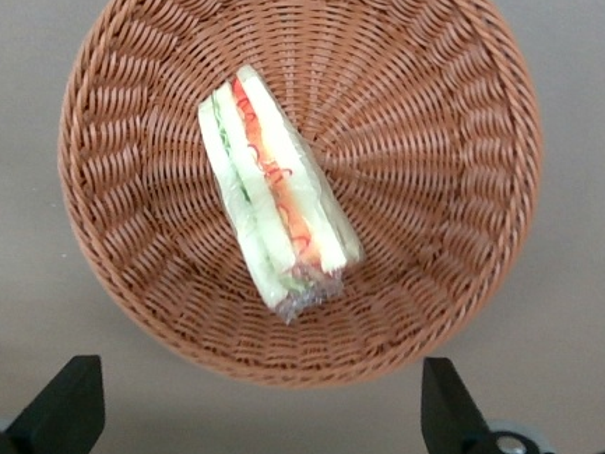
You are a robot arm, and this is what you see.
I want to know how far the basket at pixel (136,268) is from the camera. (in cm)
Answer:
37.1 cm
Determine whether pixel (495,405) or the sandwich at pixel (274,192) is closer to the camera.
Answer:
the sandwich at pixel (274,192)
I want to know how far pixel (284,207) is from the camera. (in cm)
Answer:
28.9 cm
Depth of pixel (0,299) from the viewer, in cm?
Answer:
42.0 cm
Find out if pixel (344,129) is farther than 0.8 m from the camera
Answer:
no
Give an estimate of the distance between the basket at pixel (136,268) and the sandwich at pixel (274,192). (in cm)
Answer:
13.3 cm
